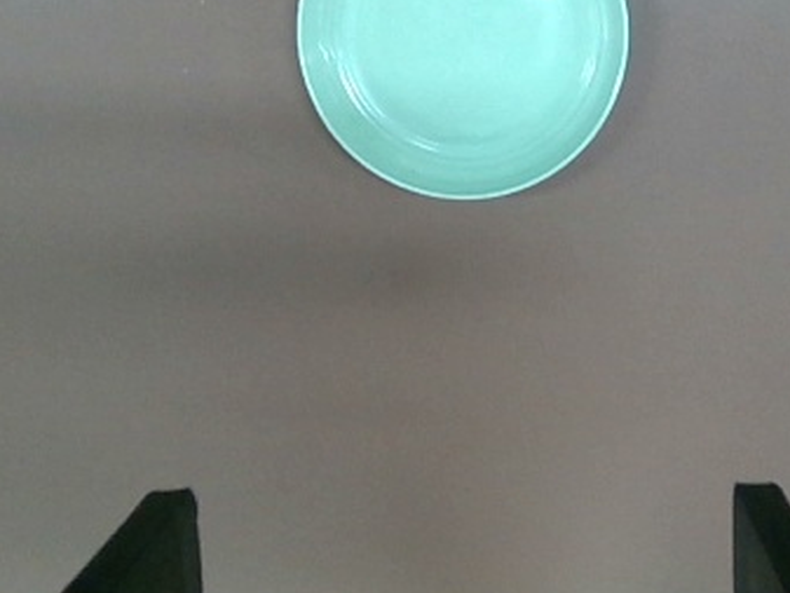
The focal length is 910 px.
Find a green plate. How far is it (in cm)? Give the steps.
Pixel: (465, 33)
Edge pixels: (299, 21), (629, 45)
Size in the image = sqrt((629 - 299)**2 + (45 - 21)**2) = 331 px
Physical size ~ 19.9 cm
Distance = focal length * physical size / size in the image = 910 * 19.9 / 331 = 54.7 cm
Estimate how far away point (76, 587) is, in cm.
11.8
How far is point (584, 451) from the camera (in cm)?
61.7
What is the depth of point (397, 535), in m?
0.63
